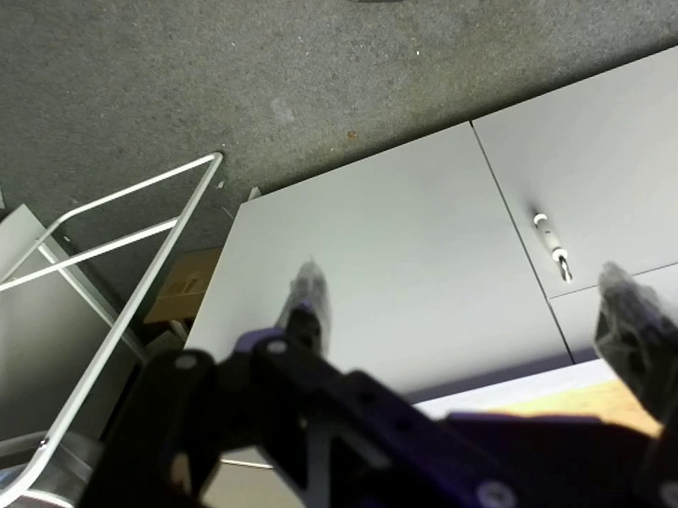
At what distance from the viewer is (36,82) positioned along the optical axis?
1402 millimetres

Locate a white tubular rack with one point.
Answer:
[133,310]

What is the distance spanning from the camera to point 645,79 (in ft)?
3.62

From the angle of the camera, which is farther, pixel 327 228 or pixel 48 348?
pixel 48 348

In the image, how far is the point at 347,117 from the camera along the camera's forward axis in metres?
1.38

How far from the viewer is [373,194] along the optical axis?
46.92 inches

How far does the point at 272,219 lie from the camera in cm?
131.4

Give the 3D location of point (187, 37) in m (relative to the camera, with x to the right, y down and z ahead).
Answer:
(-0.373, -0.536, 1.290)

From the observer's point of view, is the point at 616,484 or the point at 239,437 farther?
the point at 239,437

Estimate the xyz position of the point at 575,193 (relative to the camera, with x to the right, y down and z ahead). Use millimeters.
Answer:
(401, -102, 864)

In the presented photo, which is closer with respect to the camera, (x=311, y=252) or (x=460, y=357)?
(x=460, y=357)

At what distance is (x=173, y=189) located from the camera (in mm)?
1569

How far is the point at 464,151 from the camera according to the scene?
118.1 centimetres

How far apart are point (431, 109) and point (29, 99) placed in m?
1.08

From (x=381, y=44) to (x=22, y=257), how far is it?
1182 mm

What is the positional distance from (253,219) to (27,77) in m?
0.70

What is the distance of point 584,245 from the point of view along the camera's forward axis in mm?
750

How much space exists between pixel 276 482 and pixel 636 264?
1.747ft
